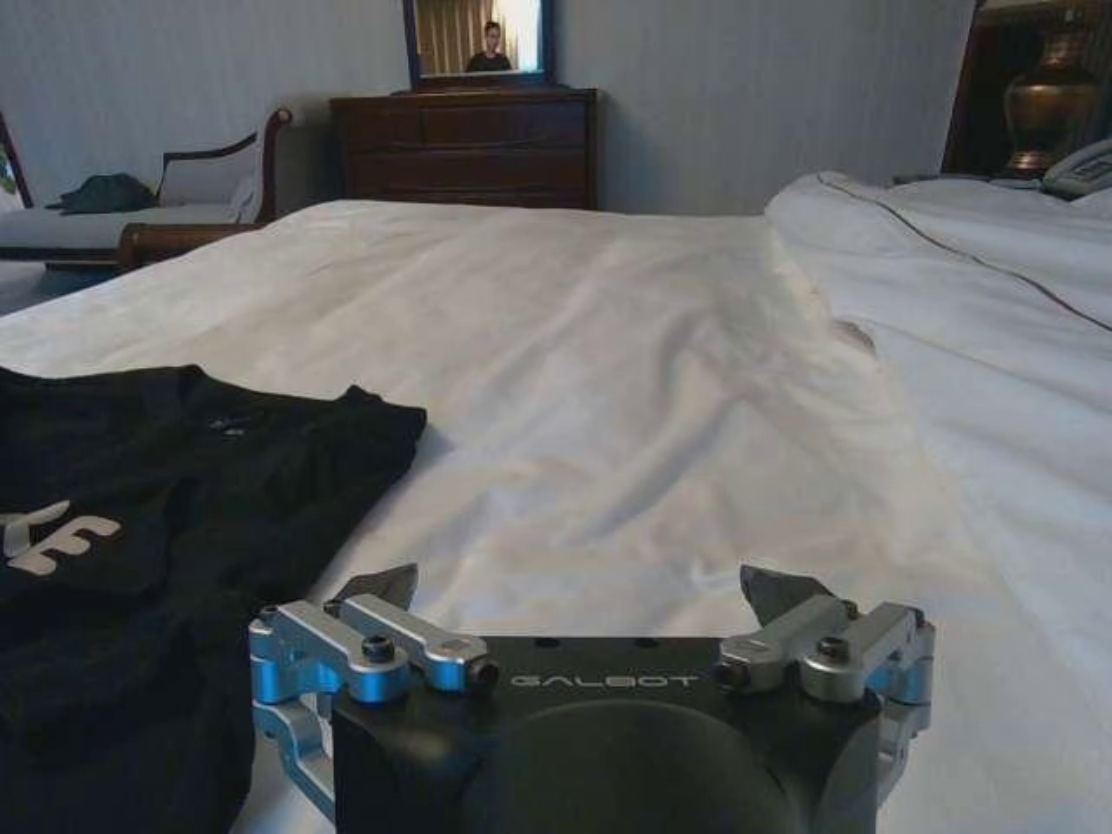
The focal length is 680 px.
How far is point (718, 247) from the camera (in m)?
1.075
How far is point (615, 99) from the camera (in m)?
3.212
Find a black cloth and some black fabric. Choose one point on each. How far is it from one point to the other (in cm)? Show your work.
Black cloth: at (176, 499), depth ≈ 43.6 cm
Black fabric: at (106, 191), depth ≈ 342.9 cm
Difference in the image plane ≈ 234.0 cm
Depth difference = 342.9 - 43.6 = 299.3 cm
Total distance = √(difference in the image plane² + depth difference²) = √(234.0² + 299.3²) = 379.9 cm
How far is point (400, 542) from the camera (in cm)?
41.1
